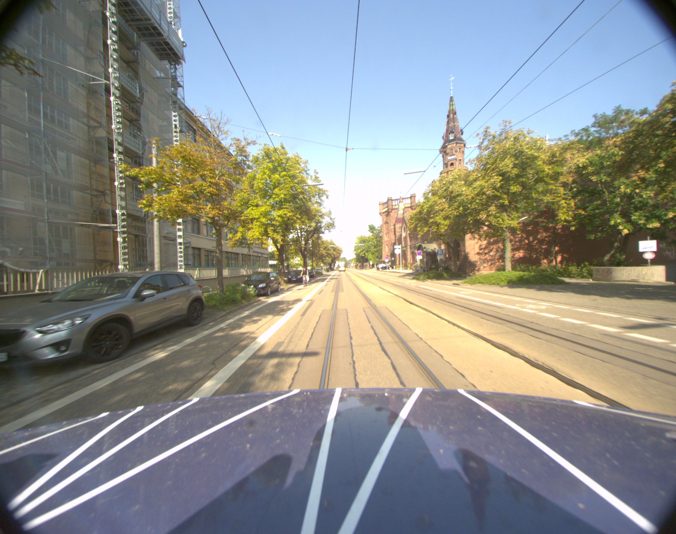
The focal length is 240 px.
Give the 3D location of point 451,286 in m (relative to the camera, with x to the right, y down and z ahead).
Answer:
(8.28, 1.25, 17.52)

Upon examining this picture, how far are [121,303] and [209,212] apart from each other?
4.98 m

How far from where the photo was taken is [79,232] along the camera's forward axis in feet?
44.8

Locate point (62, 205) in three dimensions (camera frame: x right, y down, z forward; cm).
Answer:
(-1363, -315, 1167)

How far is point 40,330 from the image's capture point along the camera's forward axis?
368 centimetres

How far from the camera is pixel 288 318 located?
7983 millimetres

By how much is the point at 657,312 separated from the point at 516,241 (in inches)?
840

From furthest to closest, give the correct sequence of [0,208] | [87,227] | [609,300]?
1. [87,227]
2. [0,208]
3. [609,300]

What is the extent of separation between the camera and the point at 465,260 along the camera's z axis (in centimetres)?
2816

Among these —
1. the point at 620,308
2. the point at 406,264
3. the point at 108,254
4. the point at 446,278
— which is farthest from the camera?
the point at 406,264

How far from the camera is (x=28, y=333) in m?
3.58

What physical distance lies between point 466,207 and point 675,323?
11.8 meters

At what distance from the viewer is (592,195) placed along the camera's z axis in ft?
60.2

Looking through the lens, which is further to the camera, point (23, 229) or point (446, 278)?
point (446, 278)

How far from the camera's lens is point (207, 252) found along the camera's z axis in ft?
109

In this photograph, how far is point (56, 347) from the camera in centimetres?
368

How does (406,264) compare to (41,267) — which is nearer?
(41,267)

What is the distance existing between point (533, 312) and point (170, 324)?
35.1 feet

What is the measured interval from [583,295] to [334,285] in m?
15.4

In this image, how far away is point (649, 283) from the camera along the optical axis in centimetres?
1323

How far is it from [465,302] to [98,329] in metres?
11.2

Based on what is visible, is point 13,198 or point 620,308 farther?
point 13,198

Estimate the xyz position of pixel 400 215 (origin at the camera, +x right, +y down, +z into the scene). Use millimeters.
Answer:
(15974, -14085, 61453)
